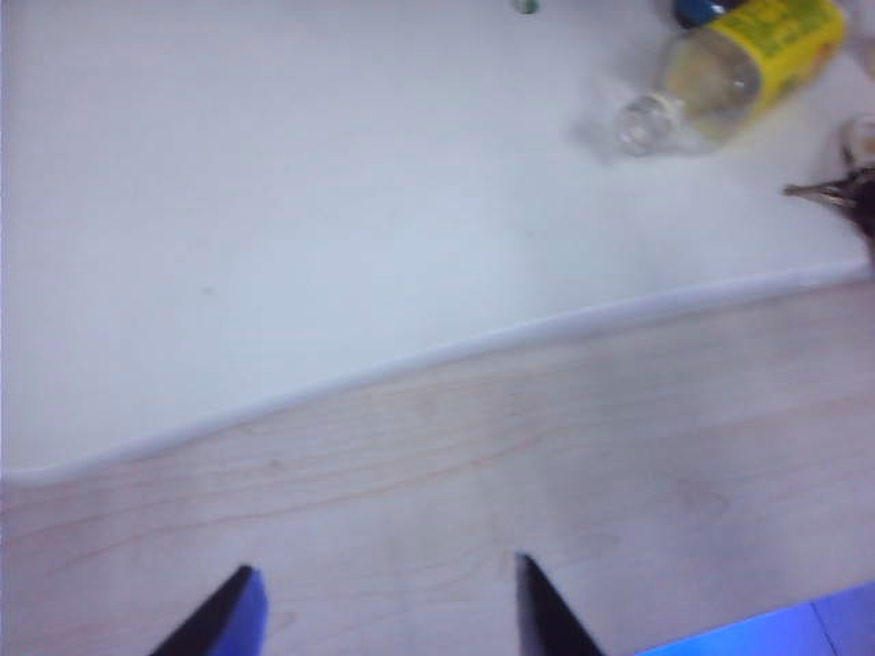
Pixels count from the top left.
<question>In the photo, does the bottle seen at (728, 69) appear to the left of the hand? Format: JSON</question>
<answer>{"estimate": false}</answer>
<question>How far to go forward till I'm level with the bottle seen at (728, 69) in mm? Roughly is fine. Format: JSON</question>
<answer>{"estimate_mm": 301}</answer>
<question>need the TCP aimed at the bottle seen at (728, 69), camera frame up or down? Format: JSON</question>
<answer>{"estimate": "up"}</answer>
